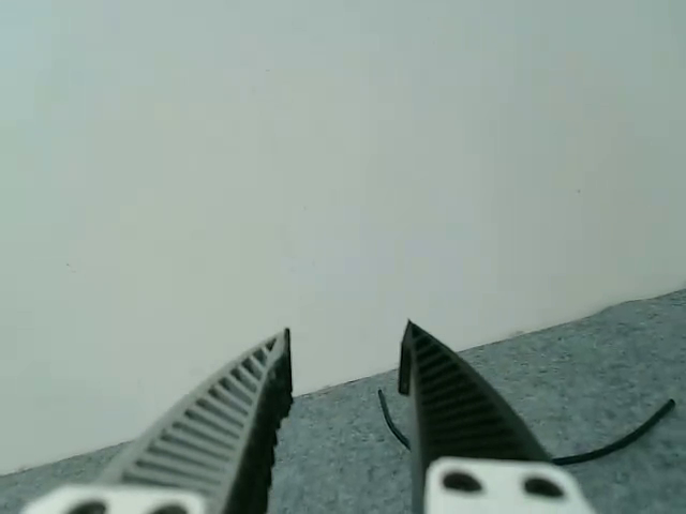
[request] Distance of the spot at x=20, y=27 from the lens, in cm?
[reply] 38.4cm
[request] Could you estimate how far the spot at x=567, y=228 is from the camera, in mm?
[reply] 466mm
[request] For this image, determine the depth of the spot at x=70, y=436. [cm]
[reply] 44.7cm
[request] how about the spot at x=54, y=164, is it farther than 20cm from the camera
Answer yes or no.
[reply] yes
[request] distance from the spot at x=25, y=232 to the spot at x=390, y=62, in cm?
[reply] 34.4cm
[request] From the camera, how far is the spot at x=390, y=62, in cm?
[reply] 42.3cm
